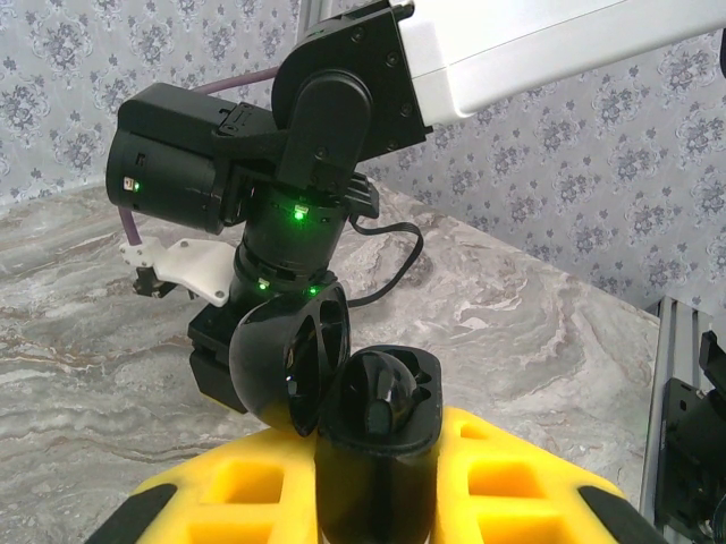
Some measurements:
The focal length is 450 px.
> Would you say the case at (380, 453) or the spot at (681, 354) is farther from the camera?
the spot at (681, 354)
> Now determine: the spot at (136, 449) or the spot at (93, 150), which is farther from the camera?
the spot at (93, 150)
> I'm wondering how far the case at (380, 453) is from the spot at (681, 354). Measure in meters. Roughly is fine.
0.65 m
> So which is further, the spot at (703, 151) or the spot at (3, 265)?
the spot at (703, 151)
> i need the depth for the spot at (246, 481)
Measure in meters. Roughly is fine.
0.07 m
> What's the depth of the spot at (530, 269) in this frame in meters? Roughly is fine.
0.66 m
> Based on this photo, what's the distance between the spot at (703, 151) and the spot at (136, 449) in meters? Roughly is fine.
0.73 m
